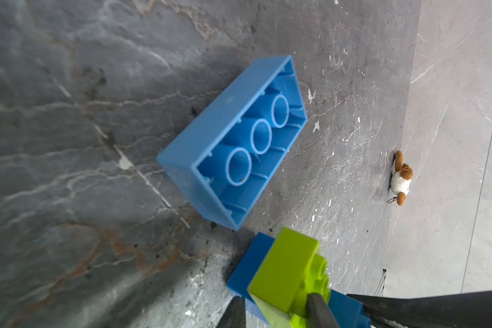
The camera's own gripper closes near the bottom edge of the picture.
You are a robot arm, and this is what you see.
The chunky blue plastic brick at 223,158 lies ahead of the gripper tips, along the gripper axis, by 12 mm.
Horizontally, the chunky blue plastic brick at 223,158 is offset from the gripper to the left.
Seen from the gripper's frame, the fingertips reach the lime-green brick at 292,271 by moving 7 mm to the right, 11 mm up and 8 mm forward.
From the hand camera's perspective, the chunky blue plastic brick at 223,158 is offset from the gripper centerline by 56 mm up.
